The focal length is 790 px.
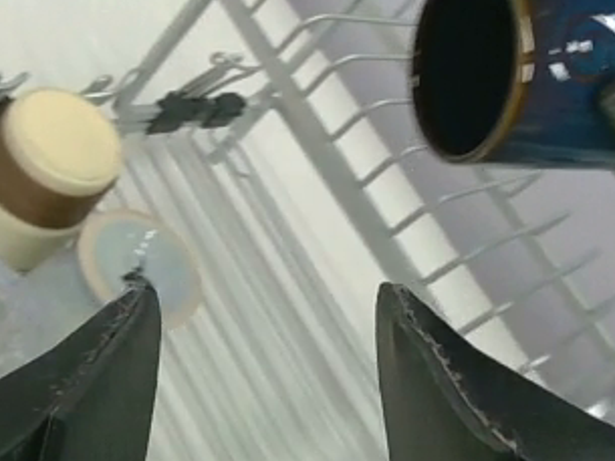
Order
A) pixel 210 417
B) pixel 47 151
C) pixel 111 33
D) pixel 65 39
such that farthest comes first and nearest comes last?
pixel 111 33 → pixel 65 39 → pixel 210 417 → pixel 47 151

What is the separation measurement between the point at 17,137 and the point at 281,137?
16.16 inches

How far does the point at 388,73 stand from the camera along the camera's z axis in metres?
0.935

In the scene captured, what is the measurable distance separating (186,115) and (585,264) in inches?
19.10

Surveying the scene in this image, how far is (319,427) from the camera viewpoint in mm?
582

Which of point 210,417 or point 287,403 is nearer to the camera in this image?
point 210,417

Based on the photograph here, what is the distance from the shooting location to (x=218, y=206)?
64.1 cm

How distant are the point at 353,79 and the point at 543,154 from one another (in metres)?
0.725

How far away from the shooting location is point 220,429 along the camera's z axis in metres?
0.520

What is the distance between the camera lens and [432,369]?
10.3cm

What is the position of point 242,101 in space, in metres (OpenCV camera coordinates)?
(-0.051, -0.100, 0.607)

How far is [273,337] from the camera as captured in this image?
0.600 meters

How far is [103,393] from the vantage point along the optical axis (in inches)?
4.00

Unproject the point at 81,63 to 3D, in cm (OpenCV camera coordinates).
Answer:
(-18.7, -13.8, 63.8)

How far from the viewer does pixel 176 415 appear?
0.503m

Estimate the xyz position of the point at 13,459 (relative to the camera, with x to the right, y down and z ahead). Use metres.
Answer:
(-0.027, 0.021, 0.071)

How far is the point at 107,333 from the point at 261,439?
1.450 ft

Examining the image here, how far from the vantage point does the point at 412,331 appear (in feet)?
0.391

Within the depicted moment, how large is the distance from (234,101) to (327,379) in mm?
225

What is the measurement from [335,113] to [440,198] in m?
0.154

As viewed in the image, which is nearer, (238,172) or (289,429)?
(289,429)

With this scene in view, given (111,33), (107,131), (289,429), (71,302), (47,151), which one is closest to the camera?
(71,302)

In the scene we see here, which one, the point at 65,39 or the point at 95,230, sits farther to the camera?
the point at 65,39
